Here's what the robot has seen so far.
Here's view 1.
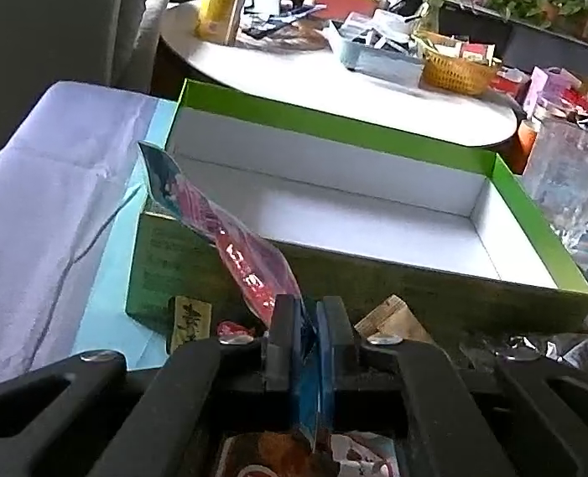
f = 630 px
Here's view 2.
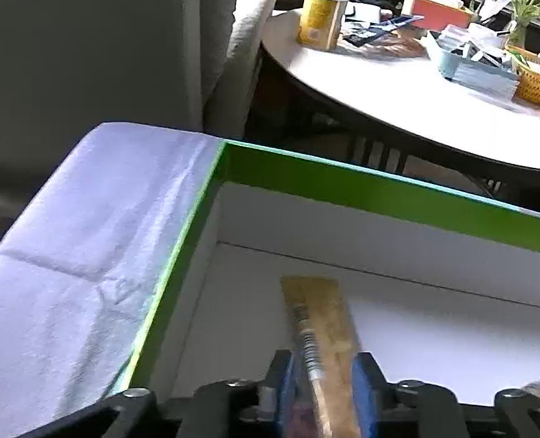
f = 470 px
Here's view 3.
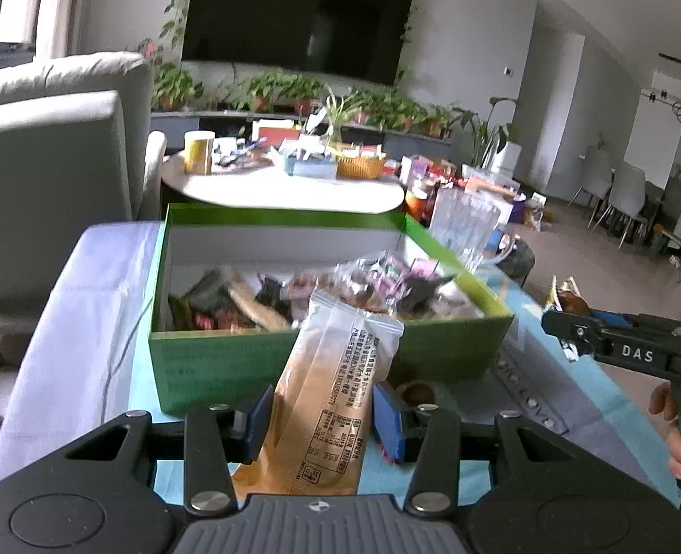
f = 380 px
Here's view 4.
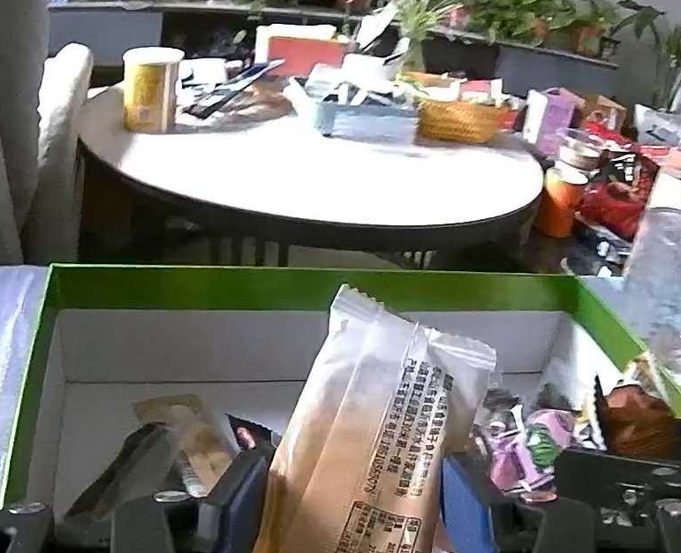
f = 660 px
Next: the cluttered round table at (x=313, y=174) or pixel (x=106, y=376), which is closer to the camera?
pixel (x=106, y=376)
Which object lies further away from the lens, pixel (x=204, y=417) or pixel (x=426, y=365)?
pixel (x=204, y=417)
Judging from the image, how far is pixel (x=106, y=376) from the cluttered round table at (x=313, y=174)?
603 millimetres
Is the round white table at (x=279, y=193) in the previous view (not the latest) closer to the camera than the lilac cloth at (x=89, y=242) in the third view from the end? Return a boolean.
false
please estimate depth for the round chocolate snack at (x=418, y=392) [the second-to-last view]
277 millimetres
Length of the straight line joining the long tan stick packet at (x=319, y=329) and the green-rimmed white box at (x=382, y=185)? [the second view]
80 millimetres
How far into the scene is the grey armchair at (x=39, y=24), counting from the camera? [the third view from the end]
444 millimetres
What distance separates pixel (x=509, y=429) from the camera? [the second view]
73 millimetres
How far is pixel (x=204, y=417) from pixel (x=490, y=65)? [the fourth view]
2658 millimetres
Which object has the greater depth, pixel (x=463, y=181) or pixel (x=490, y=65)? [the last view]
pixel (x=490, y=65)
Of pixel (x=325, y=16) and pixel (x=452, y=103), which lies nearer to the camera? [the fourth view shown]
pixel (x=452, y=103)
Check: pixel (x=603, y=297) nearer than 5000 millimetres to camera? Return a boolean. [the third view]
true
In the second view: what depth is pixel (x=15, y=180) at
799 millimetres
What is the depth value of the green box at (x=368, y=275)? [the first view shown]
343 millimetres
